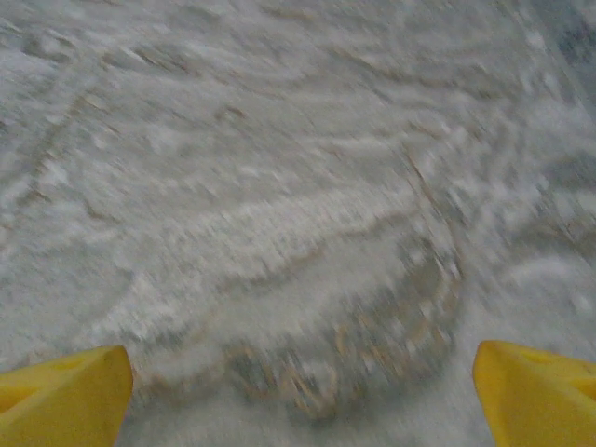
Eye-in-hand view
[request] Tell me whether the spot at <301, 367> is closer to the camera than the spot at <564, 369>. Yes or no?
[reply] No
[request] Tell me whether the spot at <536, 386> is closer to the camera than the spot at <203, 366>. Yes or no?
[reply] Yes
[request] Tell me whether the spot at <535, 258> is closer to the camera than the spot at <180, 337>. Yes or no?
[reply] No
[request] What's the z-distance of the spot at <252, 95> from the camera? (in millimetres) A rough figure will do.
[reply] 201 mm
